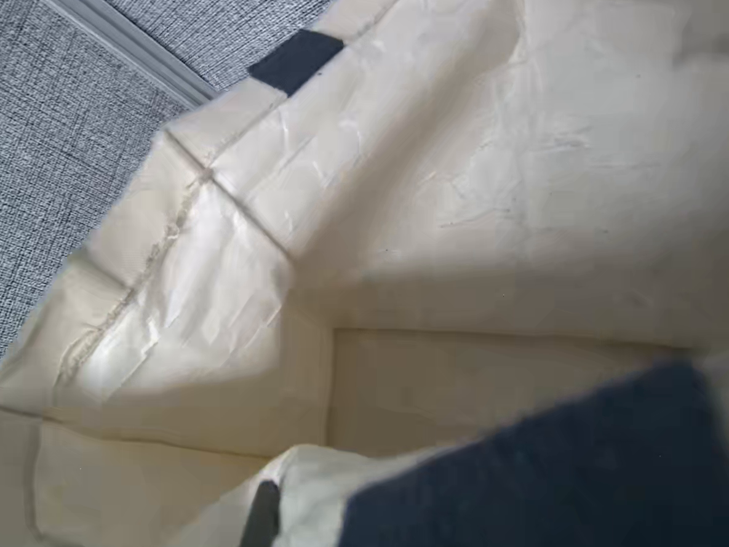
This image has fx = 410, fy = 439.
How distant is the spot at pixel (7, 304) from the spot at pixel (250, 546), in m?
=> ~0.588 m
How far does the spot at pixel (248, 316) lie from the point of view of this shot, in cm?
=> Roughly 18.3 cm from the viewpoint.
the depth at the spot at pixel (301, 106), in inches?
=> About 5.9 in from the camera.
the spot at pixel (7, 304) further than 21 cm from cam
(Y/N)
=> Y.
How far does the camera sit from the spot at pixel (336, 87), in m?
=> That's 0.152 m.
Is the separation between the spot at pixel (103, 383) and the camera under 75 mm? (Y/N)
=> N.
